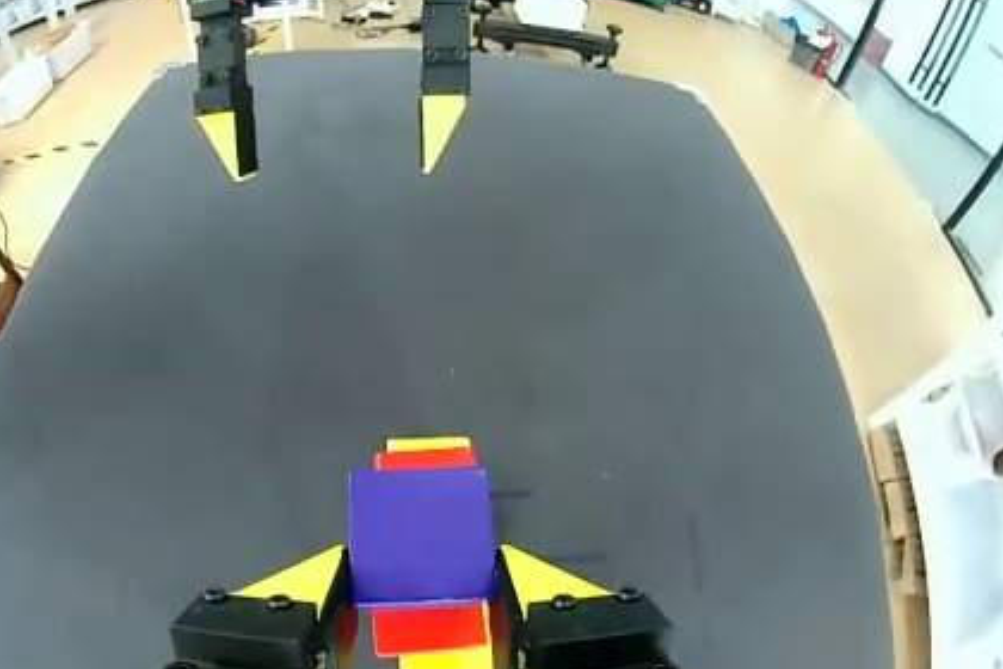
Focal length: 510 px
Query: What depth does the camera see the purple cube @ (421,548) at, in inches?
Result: Around 3.7in.
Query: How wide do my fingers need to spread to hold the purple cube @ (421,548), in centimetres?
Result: 2.9cm wide.
